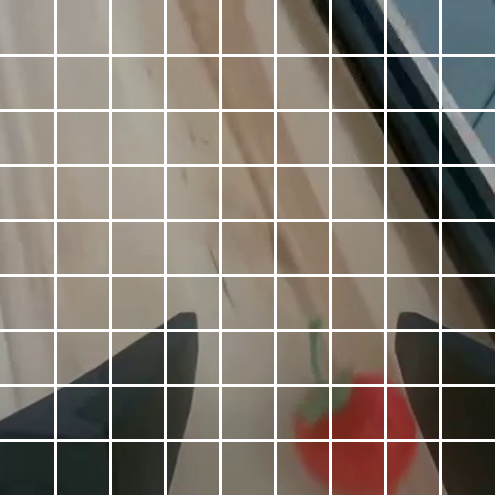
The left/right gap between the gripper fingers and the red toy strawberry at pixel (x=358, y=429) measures 1.8 centimetres to the right.
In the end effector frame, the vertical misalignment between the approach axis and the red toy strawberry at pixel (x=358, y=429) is 4.0 centimetres down.
